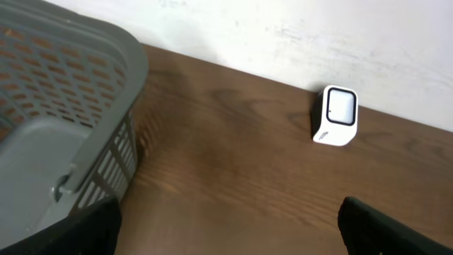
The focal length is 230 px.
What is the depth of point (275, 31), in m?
0.510
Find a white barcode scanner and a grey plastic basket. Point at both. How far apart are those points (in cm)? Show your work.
White barcode scanner: pixel (334, 114), depth ≈ 52.0 cm
Grey plastic basket: pixel (74, 62), depth ≈ 31.7 cm
Gap across the image ≈ 45.9 cm
Depth gap = 52.0 - 31.7 = 20.3 cm
Distance = √(gap across the image² + depth gap²) = √(45.9² + 20.3²) = 50.2 cm
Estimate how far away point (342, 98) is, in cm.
53.0
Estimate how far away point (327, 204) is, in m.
0.490
